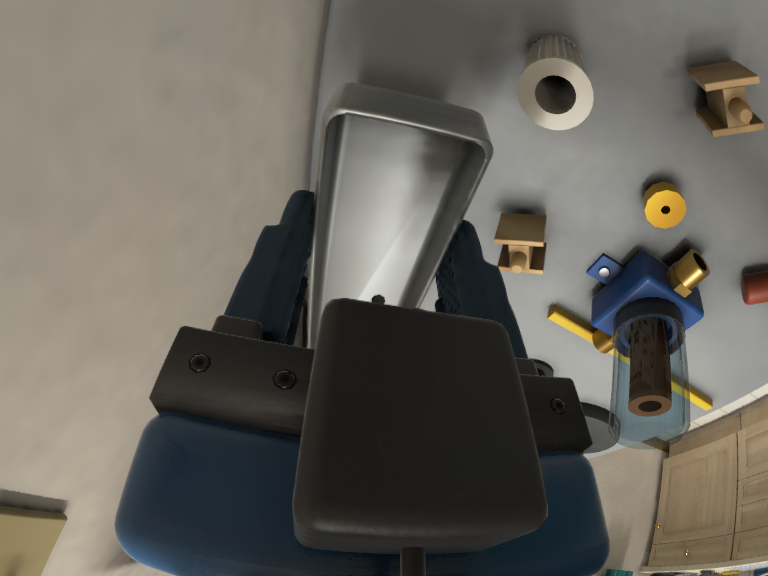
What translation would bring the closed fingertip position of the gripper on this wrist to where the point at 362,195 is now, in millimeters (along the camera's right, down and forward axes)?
(-7, -15, -4)

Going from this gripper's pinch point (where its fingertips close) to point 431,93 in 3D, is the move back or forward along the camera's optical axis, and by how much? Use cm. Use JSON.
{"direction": "forward", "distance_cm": 5.6}

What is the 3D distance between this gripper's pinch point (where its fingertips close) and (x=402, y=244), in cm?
2.1

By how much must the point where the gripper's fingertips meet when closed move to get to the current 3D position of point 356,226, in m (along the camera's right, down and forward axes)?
(-0.011, -0.004, 0.011)

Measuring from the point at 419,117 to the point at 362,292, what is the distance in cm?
12.0

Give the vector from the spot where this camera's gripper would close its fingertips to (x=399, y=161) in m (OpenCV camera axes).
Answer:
(0.008, -0.025, -0.019)

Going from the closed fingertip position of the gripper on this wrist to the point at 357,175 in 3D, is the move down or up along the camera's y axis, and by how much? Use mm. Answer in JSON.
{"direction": "up", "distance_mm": 21}

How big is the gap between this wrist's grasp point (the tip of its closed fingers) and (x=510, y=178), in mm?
130

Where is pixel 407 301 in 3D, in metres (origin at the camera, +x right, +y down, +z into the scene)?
(0.013, 0.007, 0.202)

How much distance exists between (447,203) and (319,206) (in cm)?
5.3

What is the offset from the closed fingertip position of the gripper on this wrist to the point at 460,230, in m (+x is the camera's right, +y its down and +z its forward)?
(0.033, 0.001, -0.013)

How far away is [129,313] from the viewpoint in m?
0.161

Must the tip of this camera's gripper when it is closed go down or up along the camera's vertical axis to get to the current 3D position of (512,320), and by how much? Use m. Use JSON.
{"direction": "down", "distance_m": 0.035}

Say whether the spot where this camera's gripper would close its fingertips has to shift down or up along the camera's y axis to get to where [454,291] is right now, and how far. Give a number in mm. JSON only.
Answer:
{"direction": "down", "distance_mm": 26}

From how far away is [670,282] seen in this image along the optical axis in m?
0.207

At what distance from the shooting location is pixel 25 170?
73 millimetres

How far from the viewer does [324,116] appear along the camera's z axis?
0.103 meters

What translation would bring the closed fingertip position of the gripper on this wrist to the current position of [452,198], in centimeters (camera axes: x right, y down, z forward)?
(2.9, -1.1, -1.5)

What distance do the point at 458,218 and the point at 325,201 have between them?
0.055m

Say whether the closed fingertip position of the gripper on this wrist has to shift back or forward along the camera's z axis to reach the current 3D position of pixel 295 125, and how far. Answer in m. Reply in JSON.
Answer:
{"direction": "forward", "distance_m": 0.090}
